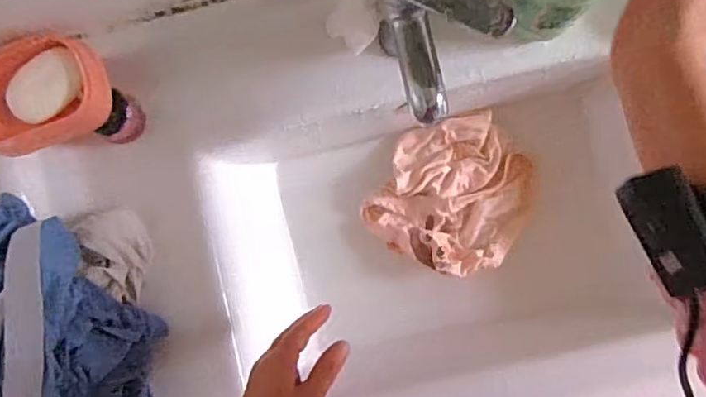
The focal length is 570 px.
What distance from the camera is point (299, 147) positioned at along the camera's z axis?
604 millimetres

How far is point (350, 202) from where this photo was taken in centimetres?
67.5

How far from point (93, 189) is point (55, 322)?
0.144 meters

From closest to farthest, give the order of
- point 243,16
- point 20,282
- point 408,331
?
1. point 20,282
2. point 243,16
3. point 408,331

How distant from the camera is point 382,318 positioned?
2.100 feet

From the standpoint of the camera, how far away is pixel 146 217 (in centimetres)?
57.5

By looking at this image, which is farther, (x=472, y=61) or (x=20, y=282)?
(x=472, y=61)

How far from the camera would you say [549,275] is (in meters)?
0.619

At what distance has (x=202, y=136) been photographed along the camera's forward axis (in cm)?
58.8

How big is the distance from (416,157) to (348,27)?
0.613ft

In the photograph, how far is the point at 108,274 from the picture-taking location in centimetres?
53.5

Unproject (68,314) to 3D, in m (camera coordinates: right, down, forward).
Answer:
(-0.253, 0.104, 0.503)

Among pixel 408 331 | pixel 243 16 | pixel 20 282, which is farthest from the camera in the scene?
pixel 408 331

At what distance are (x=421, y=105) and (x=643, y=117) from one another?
0.560ft

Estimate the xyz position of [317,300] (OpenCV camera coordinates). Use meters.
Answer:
(-0.040, 0.119, 0.650)

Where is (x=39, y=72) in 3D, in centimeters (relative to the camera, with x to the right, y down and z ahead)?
(-28.3, -11.2, 53.1)

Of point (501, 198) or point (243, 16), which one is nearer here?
point (243, 16)

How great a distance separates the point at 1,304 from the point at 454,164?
1.516 ft

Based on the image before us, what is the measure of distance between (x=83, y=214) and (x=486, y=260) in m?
0.423

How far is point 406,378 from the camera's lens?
61.5 centimetres

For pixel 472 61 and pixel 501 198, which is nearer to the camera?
pixel 472 61

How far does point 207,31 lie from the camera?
56.2cm

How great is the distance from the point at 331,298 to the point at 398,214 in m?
0.125
